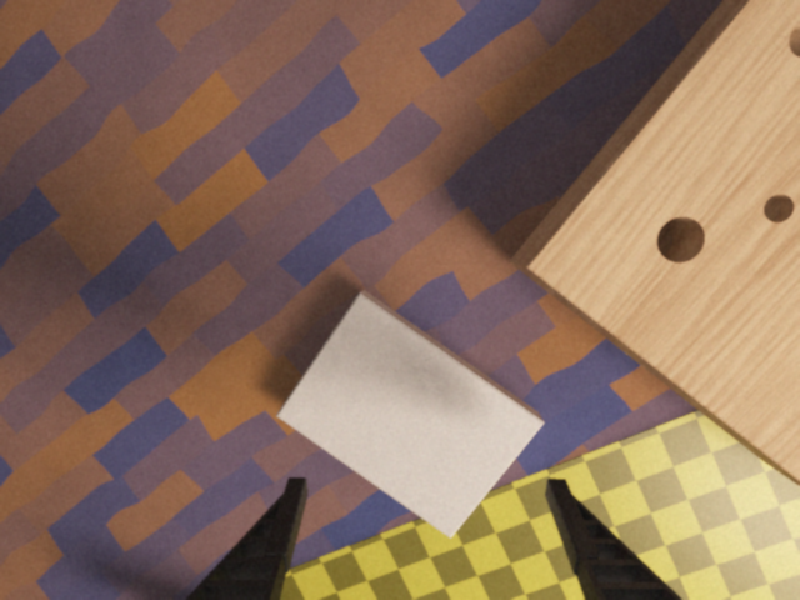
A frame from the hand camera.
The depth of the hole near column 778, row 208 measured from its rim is 5 mm.
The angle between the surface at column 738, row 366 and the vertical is 90°.
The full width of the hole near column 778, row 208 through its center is 8 mm.
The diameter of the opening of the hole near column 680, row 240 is 14 mm.
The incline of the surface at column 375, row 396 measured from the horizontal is 0°.
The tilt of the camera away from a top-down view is 9°.
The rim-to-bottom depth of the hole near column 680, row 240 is 19 mm.
